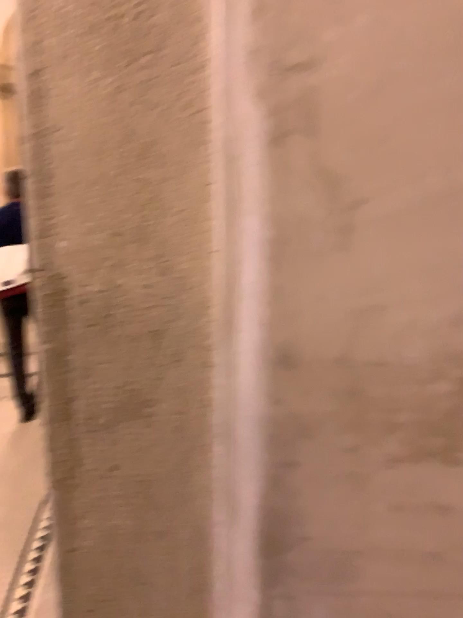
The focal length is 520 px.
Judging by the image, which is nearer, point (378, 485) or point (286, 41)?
point (286, 41)

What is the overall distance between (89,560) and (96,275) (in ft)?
0.93

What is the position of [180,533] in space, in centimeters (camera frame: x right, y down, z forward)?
(-5, 23, 53)

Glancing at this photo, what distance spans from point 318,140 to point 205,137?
13cm

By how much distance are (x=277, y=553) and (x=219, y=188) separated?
12.3 inches

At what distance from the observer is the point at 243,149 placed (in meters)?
0.38

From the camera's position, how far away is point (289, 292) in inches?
15.4

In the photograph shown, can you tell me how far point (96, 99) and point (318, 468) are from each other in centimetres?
35

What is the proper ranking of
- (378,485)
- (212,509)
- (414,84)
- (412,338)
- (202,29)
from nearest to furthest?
(414,84) < (412,338) < (378,485) < (202,29) < (212,509)

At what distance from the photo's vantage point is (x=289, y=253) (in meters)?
0.38

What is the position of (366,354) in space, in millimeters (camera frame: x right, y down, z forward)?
(100, 36, 389)

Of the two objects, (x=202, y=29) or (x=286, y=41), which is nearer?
(x=286, y=41)

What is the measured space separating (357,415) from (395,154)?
7.6 inches

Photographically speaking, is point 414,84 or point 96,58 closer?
point 414,84

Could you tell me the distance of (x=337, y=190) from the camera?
369 millimetres

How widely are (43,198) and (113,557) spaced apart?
1.16 ft

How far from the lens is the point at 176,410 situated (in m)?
0.50

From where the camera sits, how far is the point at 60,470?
1.62ft

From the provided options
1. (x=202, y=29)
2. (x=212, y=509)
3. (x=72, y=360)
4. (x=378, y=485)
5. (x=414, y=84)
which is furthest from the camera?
(x=212, y=509)

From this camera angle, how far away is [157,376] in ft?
1.61

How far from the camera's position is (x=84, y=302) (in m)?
0.47

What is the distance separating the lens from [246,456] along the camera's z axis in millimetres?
426

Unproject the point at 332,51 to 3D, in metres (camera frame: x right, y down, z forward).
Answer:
(0.07, -0.17, 0.35)
